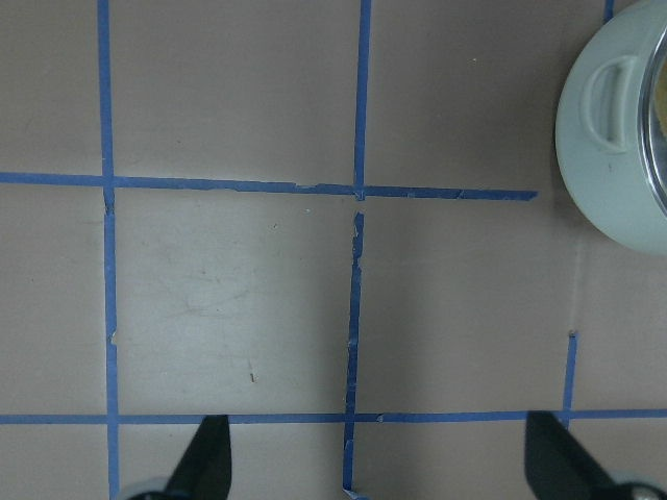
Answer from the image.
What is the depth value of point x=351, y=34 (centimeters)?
Maybe 46.4cm.
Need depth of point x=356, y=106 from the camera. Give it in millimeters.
Depth: 473mm.
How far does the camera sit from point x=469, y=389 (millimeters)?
Roughly 524mm.
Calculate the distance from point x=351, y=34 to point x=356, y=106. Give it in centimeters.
Somewhere around 6.7cm.
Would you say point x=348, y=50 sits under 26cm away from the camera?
nope
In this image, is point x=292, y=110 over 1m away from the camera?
nope
